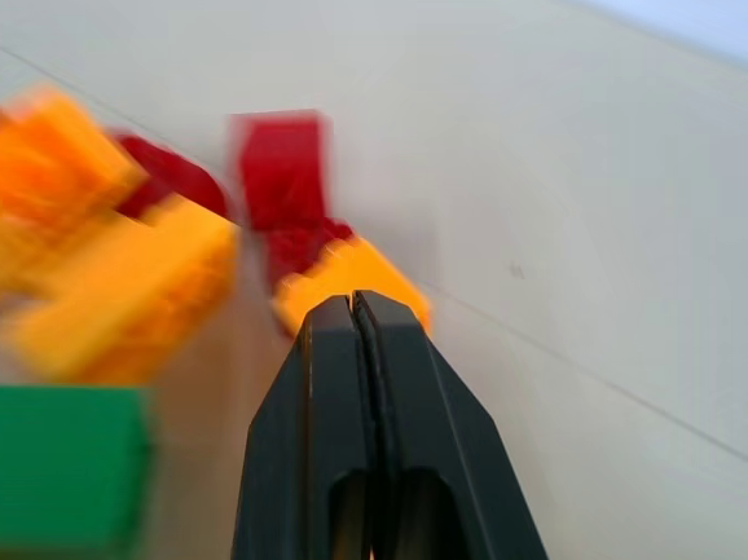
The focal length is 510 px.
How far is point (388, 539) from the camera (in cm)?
6.3
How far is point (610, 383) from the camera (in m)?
0.15
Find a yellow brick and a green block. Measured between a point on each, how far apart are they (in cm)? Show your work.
Yellow brick: at (350, 277), depth ≈ 12.9 cm
Green block: at (36, 466), depth ≈ 9.1 cm
Gap across the image ≈ 6.7 cm
Depth gap = 12.9 − 9.1 = 3.8 cm
Total distance = √(gap across the image² + depth gap²) = √(6.7² + 3.8²) = 7.7 cm
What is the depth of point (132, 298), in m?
0.12
